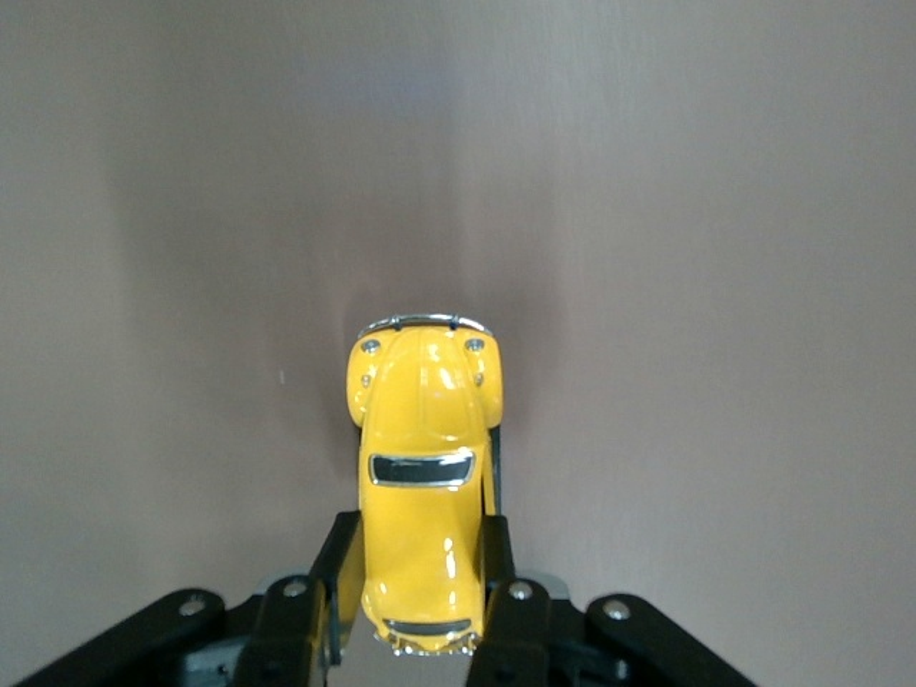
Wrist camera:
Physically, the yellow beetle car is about 3.8 in in length.
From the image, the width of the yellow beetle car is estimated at 1.6 in.
